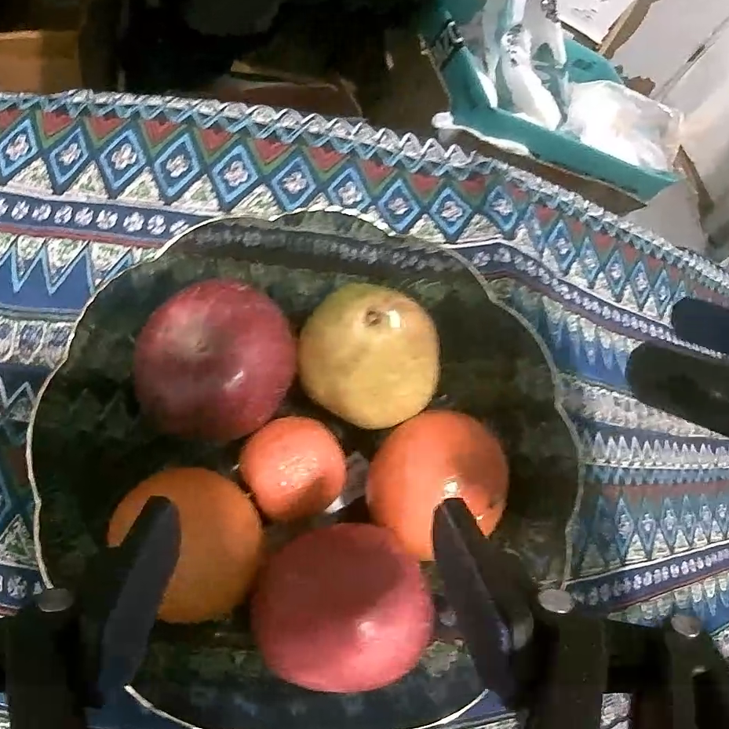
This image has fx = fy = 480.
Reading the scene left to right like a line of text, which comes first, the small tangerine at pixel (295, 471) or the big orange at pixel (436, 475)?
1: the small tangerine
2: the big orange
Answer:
1
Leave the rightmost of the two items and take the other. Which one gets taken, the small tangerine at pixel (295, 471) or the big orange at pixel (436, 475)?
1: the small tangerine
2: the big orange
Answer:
1
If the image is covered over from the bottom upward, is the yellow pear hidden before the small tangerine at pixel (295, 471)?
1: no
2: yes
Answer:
1
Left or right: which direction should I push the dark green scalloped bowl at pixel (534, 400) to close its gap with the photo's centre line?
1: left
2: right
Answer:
1
